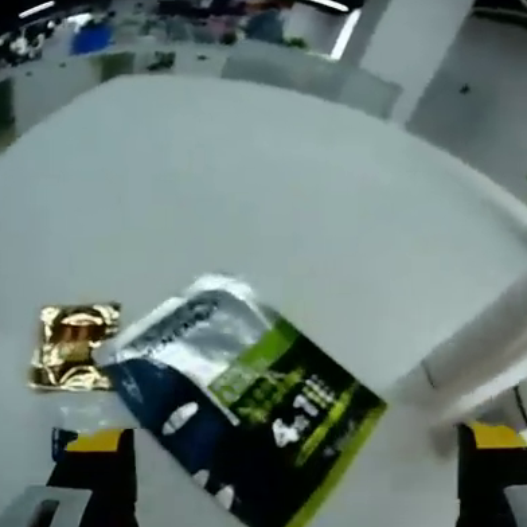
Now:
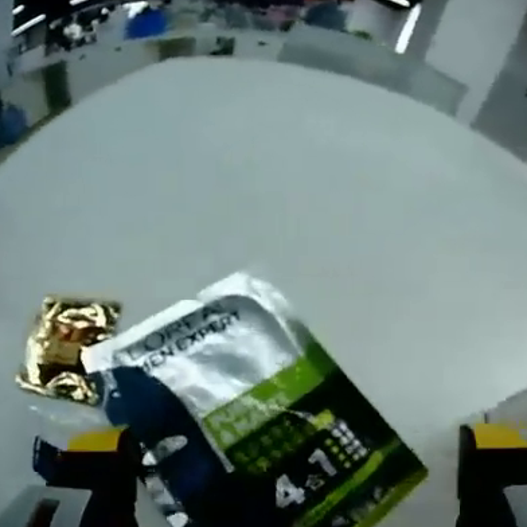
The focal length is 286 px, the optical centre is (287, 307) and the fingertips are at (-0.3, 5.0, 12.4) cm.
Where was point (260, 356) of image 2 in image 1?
[240, 334]
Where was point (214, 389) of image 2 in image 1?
[211, 361]
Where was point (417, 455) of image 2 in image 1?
[375, 393]
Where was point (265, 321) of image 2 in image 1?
[239, 307]
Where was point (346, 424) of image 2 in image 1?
[316, 374]
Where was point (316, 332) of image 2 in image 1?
[281, 310]
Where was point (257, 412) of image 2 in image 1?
[247, 374]
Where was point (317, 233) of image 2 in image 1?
[271, 233]
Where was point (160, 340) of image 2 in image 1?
[159, 331]
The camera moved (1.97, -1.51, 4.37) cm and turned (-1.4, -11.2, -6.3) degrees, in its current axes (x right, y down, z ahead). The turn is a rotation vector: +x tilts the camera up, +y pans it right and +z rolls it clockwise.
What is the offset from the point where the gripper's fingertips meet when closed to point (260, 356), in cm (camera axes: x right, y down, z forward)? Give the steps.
In image 1: (240, 334)
Lens distortion: small
With the camera's turn undone = (240, 334) rotated by (1.4, 11.2, 6.3) degrees = (294, 324)
Disparity in x = 294 - 260 = 34 px
Pixels from centre = 294 - 287 = 7 px
Depth = (focal length · move right - pixels from centre · move ahead) / disparity = (286 · 1.97 - 7 · 4.37) / 34 = (563.42 - 30.59) / 34 = 532.83 / 34 = 15.7 cm
Right of the camera = (x - centre x) · depth / focal length = (260 - 287) · 15.7 / 286 = -1.5 cm
Down from the camera = (y - centre y) · depth / focal length = (356 - 307) · 15.7 / 286 = 2.7 cm
From the fingertips = (right, down, depth) - fingertips = (-1.5, 2.7, 15.7) - (-0.3, 5.0, 12.4) = (-1.2, -2.3, 3.3) cm
Is that point where the fingertips would close? no
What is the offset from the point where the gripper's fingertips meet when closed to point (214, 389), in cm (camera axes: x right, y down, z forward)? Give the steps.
In image 1: (211, 361)
Lens distortion: small
With the camera's turn undone = (211, 361) rotated by (1.4, 11.2, 6.3) degrees = (264, 347)
Disparity in x = 264 - 214 = 50 px
Pixels from centre = 264 - 287 = -23 px
Depth = (focal length · move right - pixels from centre · move ahead) / disparity = (286 · 1.97 - (-23) · 4.37) / 50 = (563.42 - (-100.51)) / 50 = 663.93 / 50 = 13.3 cm
Right of the camera ≈ -3.6 cm
Down from the camera ≈ 4.0 cm
From the fingertips = (right, down, depth) - fingertips = (-3.6, 4.0, 13.3) - (-0.3, 5.0, 12.4) = (-3.3, -1.0, 0.9) cm
Is that point where the fingertips would close? maybe
